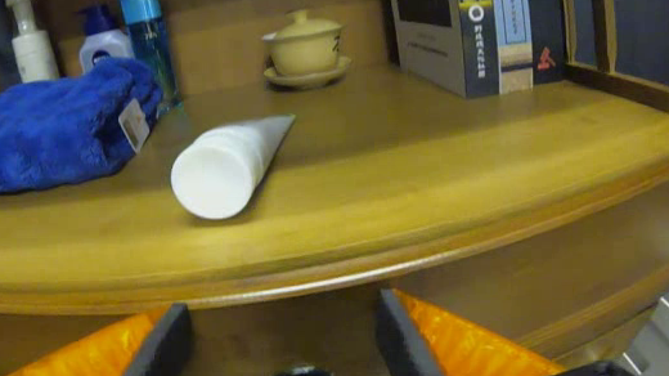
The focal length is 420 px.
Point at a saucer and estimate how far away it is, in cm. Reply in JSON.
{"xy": [308, 79], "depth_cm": 40.1}
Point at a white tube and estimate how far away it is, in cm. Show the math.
Position in the image: (228, 166)
Edges: (197, 137), (264, 179)
Size in the image = √((264 - 197)² + (179 - 137)²) = 79 px
Actual size ≈ 3.7 cm
Depth = focal length × actual size / size in the image = 420 × 3.7 / 79 = 19.7 cm
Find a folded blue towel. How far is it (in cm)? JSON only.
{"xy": [45, 131], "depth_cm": 24.8}
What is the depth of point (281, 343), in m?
0.15
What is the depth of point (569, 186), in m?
0.16
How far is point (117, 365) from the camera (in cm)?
9.9
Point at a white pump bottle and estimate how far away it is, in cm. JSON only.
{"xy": [31, 37], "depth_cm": 41.0}
